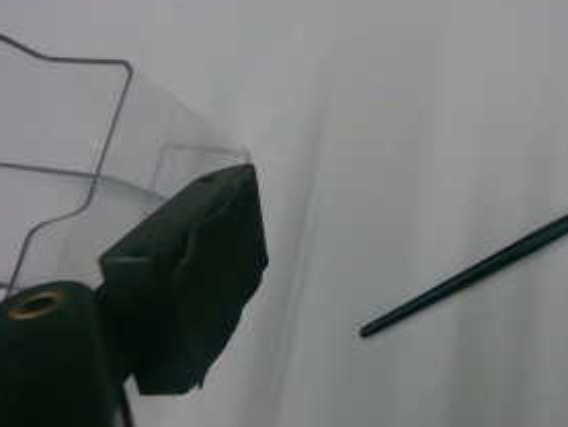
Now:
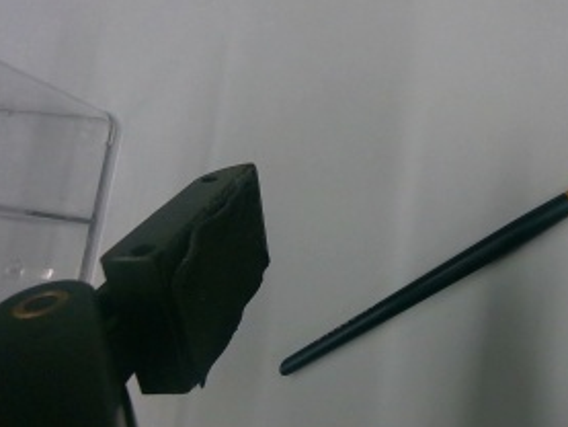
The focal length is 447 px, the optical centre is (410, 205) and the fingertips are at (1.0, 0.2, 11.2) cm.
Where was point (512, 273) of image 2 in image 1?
[530, 272]
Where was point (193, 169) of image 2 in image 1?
[300, 194]
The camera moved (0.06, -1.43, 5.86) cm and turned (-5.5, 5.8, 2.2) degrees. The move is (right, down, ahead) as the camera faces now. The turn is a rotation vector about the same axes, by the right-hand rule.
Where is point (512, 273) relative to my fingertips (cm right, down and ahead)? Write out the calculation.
In image 1: (530, 272)
Lens distortion: small
With the camera's turn undone = (530, 272) rotated by (5.5, -5.8, -2.2) degrees = (483, 224)
Shift in y = 224 − 273 = -49 px
Pixels from centre = 224 − 205 = 19 px
Depth = (focal length × move down − pixels from centre × move ahead) / shift = (447 × (-1.43) − 19 × 5.86) / (-49) = (-639.21 − 111.34) / (-49) = -750.55 / (-49) = 15.3 cm
Right of the camera = (x − centre x) × depth / focal length = (512 − 410) × 15.3 / 447 = 3.5 cm
Down from the camera = (y − centre y) × depth / focal length = (273 − 205) × 15.3 / 447 = 2.3 cm
Offset = (right, down, depth) − fingertips = (3.5, 2.3, 15.3) − (1.0, 0.2, 11.2) = (2.5, 2.1, 4.1) cm
Between the fingers? no
